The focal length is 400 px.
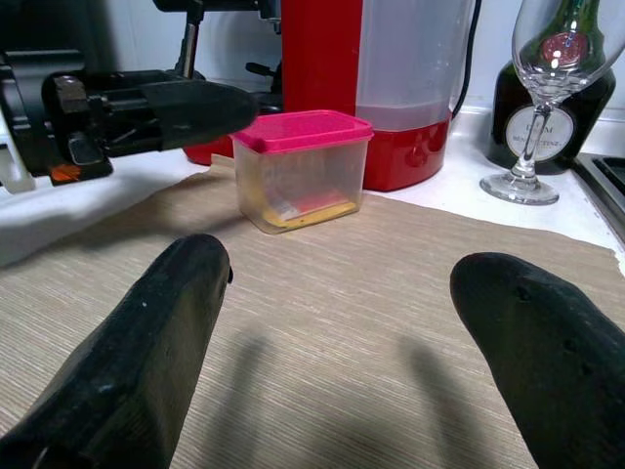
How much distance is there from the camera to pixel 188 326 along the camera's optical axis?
7.6 cm

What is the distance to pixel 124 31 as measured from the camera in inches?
24.28

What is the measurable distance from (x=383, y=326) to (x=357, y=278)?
0.04m

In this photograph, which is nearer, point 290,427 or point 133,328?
point 133,328

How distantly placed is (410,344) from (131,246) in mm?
178

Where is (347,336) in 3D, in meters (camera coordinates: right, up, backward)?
(0.015, -0.050, -0.185)

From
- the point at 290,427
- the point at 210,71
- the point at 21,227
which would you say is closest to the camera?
the point at 290,427

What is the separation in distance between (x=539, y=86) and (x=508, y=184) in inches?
3.39

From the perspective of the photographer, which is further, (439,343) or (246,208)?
(246,208)

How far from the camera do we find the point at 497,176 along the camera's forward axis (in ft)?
1.25

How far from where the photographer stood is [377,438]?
140 millimetres

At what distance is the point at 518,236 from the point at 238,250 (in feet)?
0.64

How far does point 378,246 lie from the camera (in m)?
0.26

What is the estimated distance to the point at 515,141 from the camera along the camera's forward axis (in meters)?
0.40

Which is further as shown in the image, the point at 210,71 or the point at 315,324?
the point at 210,71

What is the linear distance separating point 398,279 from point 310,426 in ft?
0.35

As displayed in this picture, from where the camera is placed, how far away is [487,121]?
495 millimetres

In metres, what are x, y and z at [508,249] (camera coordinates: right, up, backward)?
(0.129, -0.013, -0.261)

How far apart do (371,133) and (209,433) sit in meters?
0.21

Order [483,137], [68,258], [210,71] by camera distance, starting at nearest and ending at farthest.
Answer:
1. [68,258]
2. [483,137]
3. [210,71]

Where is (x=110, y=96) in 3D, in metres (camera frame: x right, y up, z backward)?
(-0.088, 0.057, -0.168)

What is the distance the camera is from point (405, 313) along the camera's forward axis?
201 millimetres

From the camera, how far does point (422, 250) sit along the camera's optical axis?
257 mm
